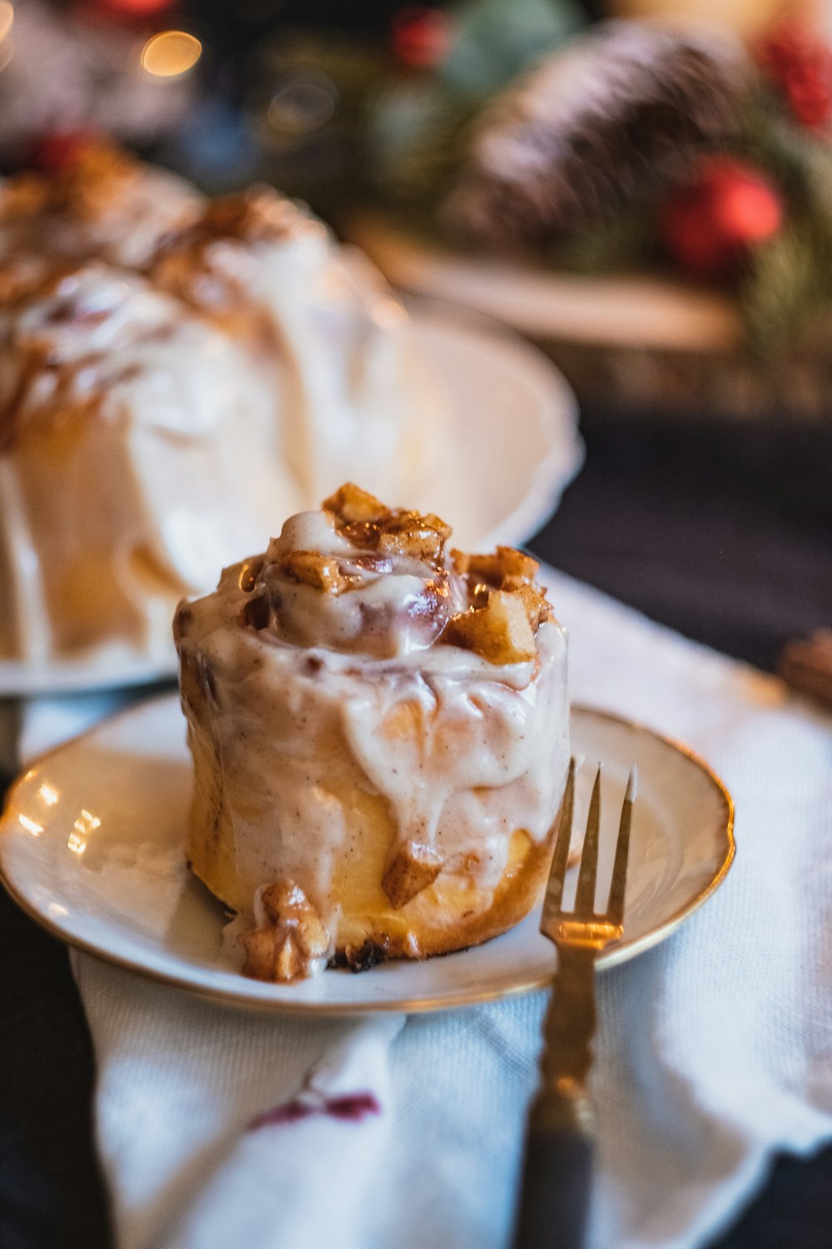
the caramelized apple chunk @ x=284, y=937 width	1.6 centimeters
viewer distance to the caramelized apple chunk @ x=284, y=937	38.7 centimeters
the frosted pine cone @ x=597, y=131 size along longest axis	13.0 centimeters
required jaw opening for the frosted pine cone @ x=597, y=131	6.5 centimeters
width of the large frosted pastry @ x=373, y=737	7.3 centimeters
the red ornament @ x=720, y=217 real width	4.5 centimeters
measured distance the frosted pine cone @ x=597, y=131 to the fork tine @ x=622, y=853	44.7 centimeters
